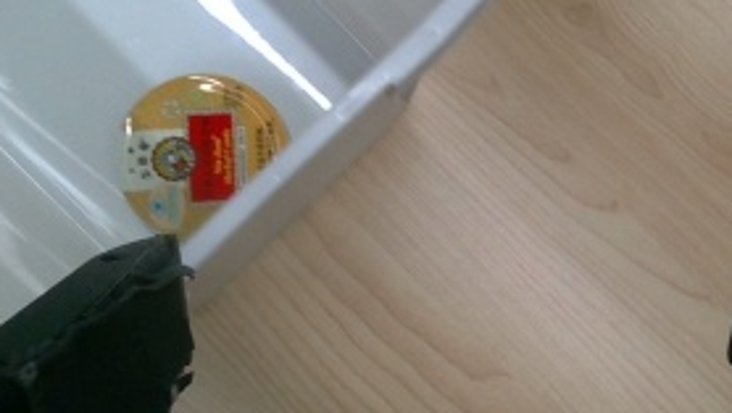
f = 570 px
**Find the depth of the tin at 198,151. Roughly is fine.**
242 mm

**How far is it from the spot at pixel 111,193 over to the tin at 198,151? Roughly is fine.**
51 mm

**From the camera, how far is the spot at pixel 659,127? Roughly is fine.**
272 mm

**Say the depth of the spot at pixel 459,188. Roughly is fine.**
267 mm

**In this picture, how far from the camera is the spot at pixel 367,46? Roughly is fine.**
270 mm

